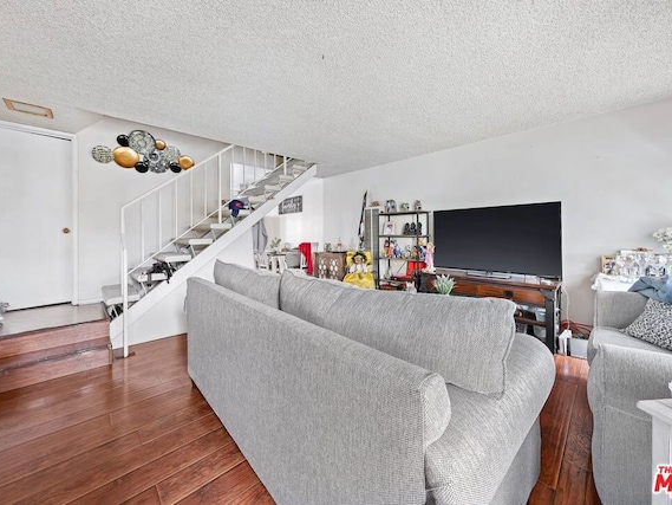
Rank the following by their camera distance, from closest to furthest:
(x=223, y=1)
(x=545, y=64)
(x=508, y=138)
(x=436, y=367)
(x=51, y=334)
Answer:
(x=436, y=367)
(x=223, y=1)
(x=545, y=64)
(x=51, y=334)
(x=508, y=138)

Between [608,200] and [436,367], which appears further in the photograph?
[608,200]

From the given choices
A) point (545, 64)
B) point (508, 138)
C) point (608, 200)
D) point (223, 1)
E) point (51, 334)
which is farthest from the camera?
point (508, 138)

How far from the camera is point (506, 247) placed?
10.2 ft

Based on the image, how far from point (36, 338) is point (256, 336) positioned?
7.43ft

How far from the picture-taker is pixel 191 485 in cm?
122

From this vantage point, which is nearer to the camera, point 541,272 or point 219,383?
point 219,383

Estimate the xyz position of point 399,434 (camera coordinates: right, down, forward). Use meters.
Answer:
(0.14, 0.39, 0.62)

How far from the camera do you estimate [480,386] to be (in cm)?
76

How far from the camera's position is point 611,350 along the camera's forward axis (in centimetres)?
106

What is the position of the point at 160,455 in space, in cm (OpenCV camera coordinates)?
(-86, 99, 138)

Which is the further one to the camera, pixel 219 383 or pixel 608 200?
pixel 608 200

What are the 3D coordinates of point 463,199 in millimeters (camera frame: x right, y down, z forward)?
(1637, -684, 3683)

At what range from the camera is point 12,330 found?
2205 mm

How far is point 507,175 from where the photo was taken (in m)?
3.31

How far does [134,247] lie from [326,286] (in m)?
3.64

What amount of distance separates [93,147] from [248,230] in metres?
2.03

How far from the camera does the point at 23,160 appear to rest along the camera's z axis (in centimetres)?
299

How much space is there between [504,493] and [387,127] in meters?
2.90

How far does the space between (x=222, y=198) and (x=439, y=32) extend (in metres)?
3.64

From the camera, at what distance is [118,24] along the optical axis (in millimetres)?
1491

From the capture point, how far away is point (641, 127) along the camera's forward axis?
8.28 feet

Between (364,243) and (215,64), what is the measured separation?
3.48 metres
